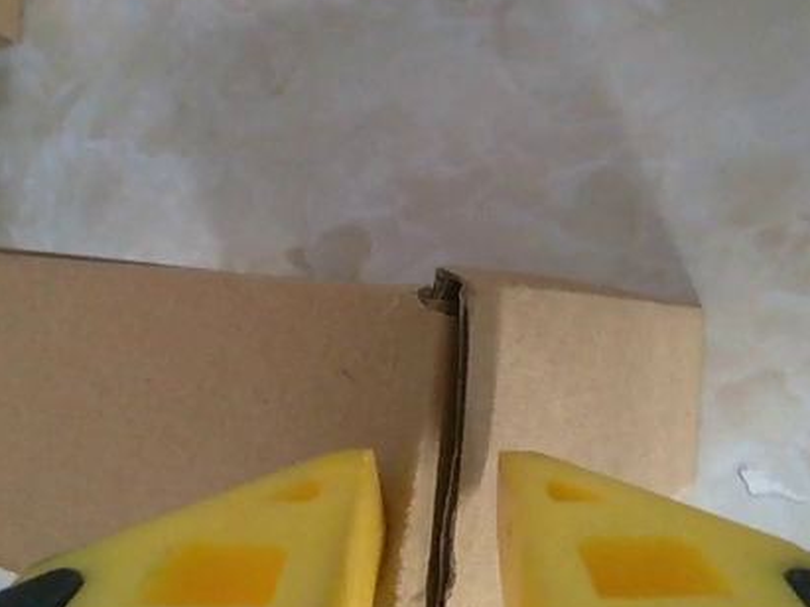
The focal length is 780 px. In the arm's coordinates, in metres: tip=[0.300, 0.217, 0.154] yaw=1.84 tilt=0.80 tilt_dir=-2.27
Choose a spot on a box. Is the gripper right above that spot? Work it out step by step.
Box: pixel (28, 404)
Going straight down, the gripper lands at: (460, 483)
Offset right in the picture: about -0.085 m
Offset up in the picture: about 0.007 m
Picture right, in the arm's axes = (cos(yaw), sin(yaw)) = (cos(1.84), sin(1.84)) = (-0.266, 0.964)
Picture up, in the arm's axes = (-sin(yaw), cos(yaw)) = (-0.964, -0.266)
Move = offset right * picture right + offset up * picture up = -0.085 * (-0.266, 0.964) + 0.007 * (-0.964, -0.266) = (0.016, -0.084) m
New position = tip + move = (0.300, 0.217) + (0.016, -0.084) = (0.316, 0.133) m
Length of the move = sqrt(0.016^2 + (-0.084)^2) = 0.086 m
Lined up (within 0.02 m)? 0.086 >= 0.02, so no
